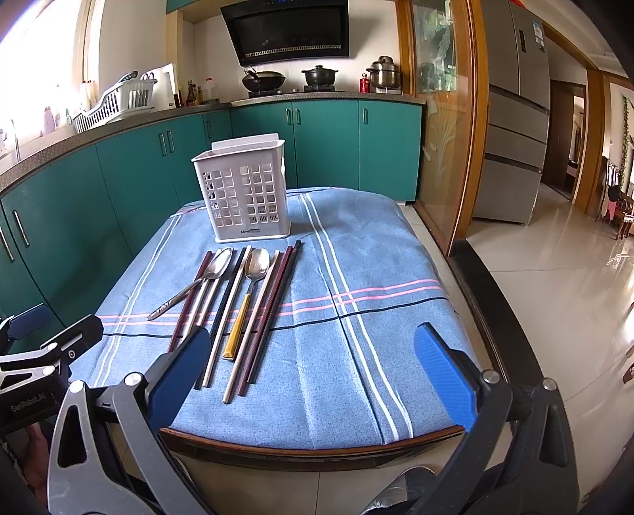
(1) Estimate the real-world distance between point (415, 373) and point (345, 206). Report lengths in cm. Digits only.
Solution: 35.2
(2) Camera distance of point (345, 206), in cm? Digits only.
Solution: 47.9
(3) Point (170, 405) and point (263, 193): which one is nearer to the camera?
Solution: point (170, 405)
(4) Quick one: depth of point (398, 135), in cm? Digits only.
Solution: 137.2
